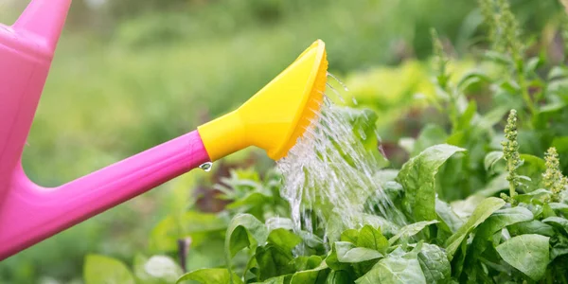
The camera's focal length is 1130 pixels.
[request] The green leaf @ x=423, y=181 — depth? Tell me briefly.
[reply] Approximately 0.842m.
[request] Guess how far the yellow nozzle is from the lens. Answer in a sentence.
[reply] I'd estimate 0.804m.
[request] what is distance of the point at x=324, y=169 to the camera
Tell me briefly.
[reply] Looks like 0.858m.
